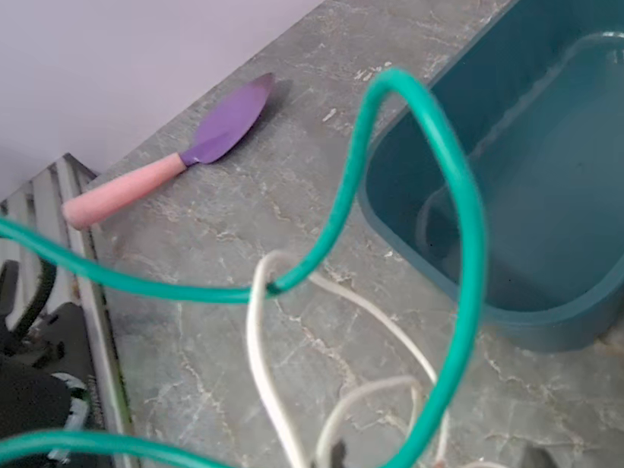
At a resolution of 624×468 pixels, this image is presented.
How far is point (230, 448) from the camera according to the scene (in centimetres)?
33.4

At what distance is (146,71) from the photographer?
2.016 ft

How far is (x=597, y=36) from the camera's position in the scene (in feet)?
1.078

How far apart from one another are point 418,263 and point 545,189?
11.3 centimetres

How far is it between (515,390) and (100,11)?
526 millimetres

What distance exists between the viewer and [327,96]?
0.469 meters

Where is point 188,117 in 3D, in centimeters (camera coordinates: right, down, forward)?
(-12.2, -11.7, 57.2)

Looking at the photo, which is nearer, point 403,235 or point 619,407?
point 619,407

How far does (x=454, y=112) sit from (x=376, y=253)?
0.103 meters

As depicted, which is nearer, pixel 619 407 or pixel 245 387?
pixel 619 407

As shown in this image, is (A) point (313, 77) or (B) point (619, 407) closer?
(B) point (619, 407)

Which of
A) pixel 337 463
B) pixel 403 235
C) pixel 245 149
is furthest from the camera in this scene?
pixel 245 149

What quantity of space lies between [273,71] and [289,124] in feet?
0.315

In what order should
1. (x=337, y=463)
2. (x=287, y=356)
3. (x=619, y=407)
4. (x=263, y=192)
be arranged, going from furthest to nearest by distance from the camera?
(x=263, y=192) → (x=287, y=356) → (x=619, y=407) → (x=337, y=463)

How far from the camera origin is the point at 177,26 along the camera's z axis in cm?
59.7

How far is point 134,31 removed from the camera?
585mm

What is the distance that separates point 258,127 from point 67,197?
0.223 m

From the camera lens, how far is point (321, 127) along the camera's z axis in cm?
44.9

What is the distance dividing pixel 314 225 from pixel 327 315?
7.4 cm

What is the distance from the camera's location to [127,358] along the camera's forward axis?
1.373ft

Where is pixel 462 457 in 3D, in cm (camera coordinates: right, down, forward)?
(7.6, 10.4, 25.5)

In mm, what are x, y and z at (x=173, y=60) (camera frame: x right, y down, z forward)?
(-149, -187, 618)

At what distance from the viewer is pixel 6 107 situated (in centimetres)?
59.1
